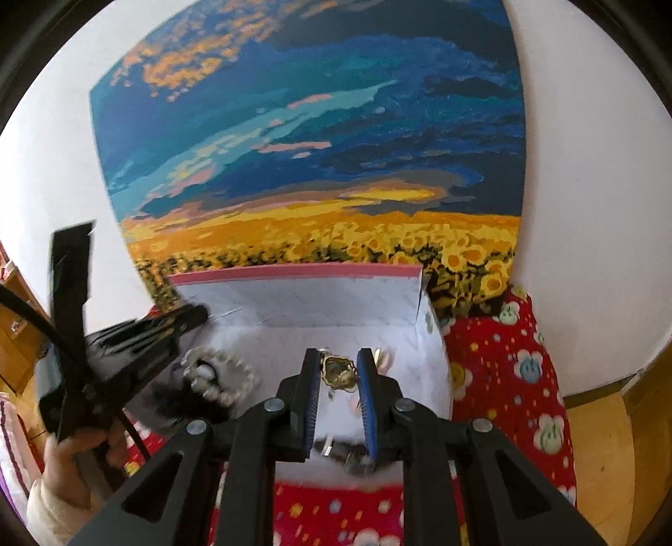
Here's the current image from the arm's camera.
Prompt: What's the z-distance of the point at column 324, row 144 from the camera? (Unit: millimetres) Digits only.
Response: 182

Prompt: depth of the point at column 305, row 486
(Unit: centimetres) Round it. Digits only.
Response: 16

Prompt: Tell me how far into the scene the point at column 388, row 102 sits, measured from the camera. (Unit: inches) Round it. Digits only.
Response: 6

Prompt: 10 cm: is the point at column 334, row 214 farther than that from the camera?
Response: Yes.

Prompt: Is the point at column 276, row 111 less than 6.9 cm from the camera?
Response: No.

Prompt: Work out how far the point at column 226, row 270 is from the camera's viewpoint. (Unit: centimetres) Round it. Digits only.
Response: 23

